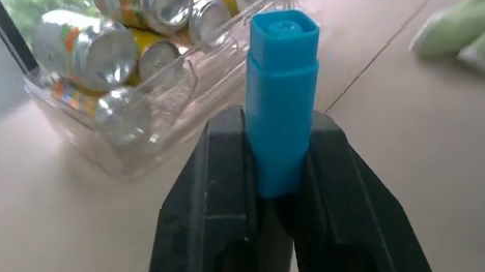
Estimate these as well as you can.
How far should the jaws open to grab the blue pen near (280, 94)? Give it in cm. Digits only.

1.1

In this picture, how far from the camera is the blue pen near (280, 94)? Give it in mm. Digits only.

66

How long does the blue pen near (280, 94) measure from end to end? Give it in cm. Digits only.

3.4

